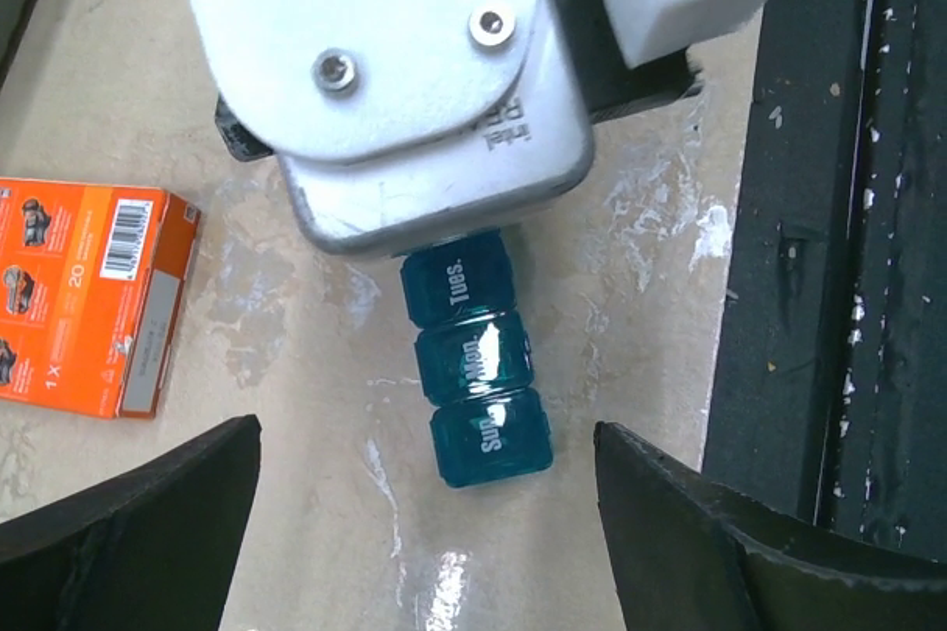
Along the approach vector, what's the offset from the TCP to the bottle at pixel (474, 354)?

56mm

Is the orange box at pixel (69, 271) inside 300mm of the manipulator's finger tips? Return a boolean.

True

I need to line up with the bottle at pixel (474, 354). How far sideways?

Right by 14mm

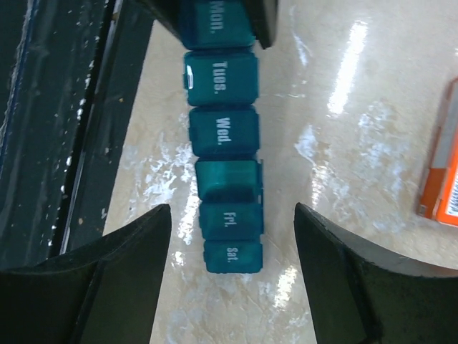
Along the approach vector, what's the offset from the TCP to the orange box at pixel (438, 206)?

16mm

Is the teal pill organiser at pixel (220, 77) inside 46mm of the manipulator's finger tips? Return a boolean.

False

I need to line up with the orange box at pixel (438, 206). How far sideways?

Right by 130mm

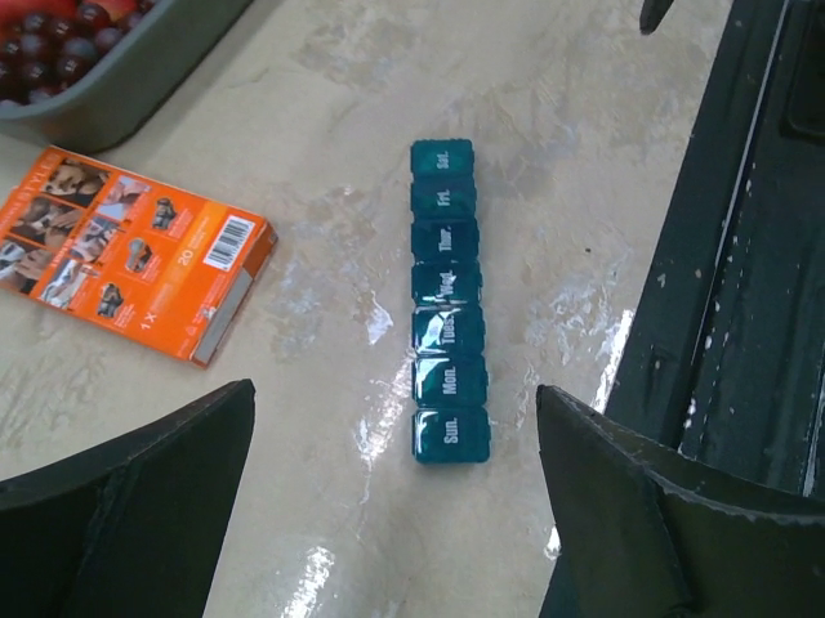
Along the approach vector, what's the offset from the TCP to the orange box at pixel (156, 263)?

145mm

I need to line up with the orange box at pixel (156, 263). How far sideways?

Left by 151mm

